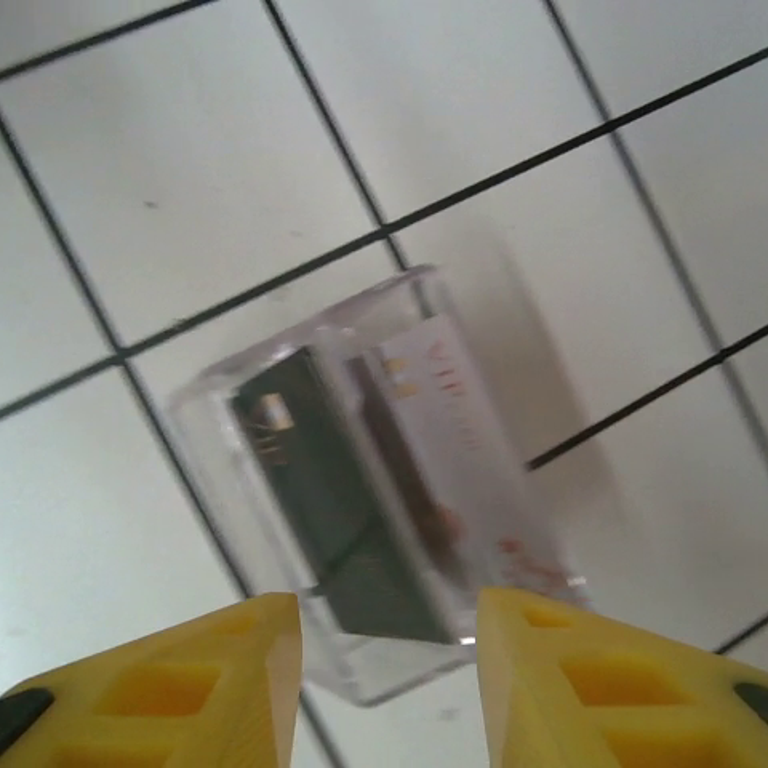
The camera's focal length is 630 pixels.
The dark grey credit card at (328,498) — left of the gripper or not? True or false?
true
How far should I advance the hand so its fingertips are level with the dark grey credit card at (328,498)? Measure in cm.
8.2
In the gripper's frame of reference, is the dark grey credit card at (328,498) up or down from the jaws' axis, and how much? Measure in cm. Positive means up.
-3.7
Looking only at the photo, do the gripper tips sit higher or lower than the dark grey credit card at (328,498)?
lower
